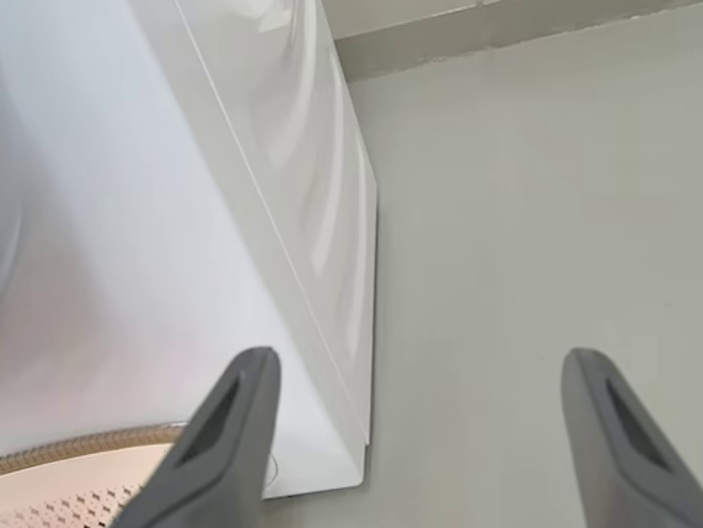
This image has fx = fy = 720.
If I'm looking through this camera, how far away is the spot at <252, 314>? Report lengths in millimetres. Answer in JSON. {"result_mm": 444}
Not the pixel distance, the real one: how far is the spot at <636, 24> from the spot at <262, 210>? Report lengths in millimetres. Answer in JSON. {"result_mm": 825}
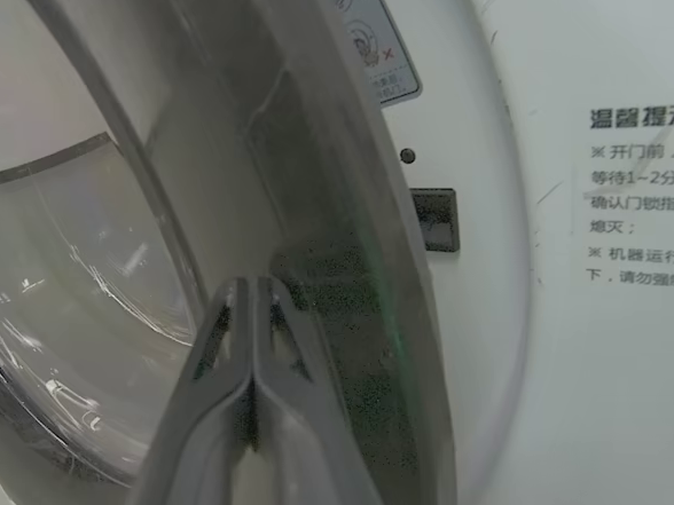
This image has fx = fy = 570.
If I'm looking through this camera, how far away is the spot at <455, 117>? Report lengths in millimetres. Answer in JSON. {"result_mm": 168}
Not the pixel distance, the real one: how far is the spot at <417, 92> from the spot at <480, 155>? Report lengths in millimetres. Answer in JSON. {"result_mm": 26}
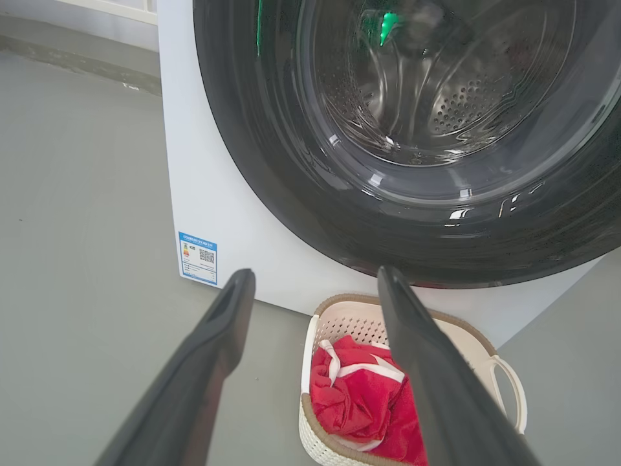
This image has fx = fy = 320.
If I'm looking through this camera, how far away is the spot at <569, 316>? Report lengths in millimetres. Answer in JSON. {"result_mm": 778}
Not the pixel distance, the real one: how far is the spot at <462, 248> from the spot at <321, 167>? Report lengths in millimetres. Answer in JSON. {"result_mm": 201}
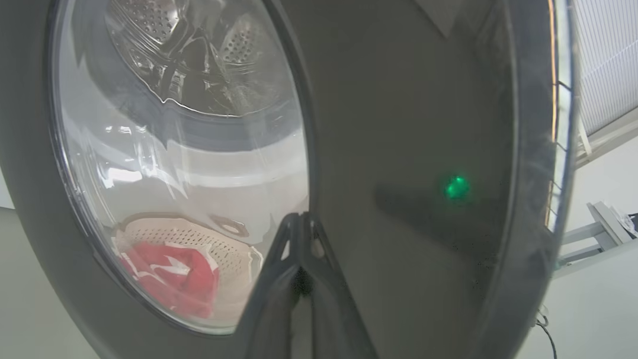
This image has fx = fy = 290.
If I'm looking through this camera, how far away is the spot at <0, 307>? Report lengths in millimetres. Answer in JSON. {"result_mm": 437}
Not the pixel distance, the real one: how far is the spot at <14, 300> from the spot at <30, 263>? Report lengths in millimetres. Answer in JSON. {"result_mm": 73}
